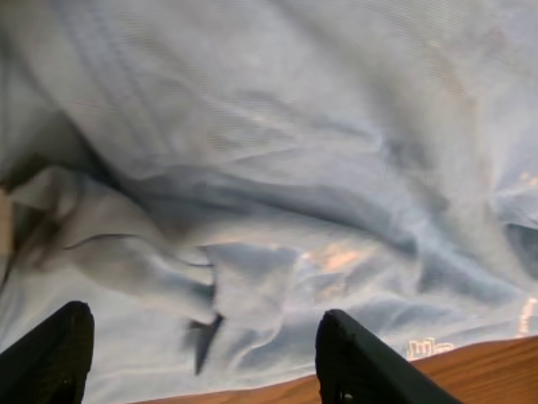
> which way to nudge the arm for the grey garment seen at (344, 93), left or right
Right
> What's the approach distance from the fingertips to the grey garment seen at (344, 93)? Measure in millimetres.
About 89 millimetres
